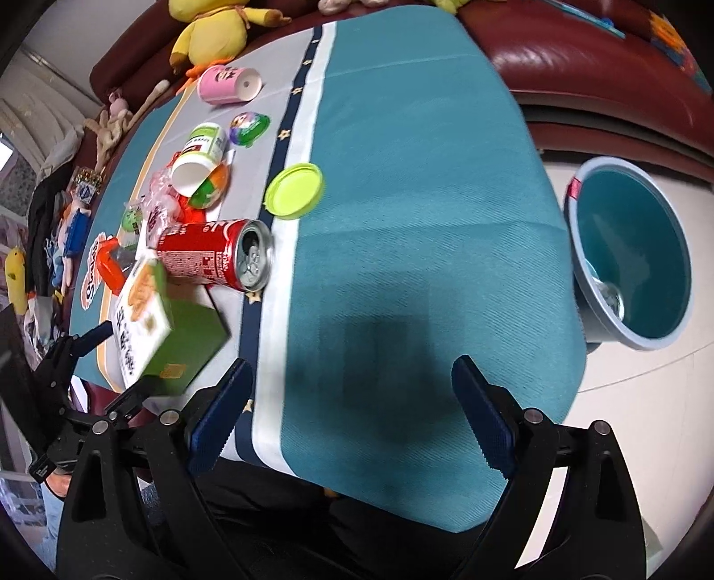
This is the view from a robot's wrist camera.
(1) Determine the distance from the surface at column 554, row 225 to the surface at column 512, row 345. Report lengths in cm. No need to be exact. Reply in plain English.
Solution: In the real scene, the surface at column 554, row 225 and the surface at column 512, row 345 are separated by 10cm, point to point.
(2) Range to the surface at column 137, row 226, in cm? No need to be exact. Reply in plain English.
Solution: The range from the camera to the surface at column 137, row 226 is 28cm.
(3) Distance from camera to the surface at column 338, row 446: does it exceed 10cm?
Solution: Yes.
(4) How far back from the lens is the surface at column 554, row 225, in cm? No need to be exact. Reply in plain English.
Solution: The surface at column 554, row 225 has a depth from the camera of 16cm.
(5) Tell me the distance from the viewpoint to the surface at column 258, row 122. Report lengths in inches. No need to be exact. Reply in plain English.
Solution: The surface at column 258, row 122 has a depth from the camera of 11in.
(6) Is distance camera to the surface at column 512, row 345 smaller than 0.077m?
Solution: No.
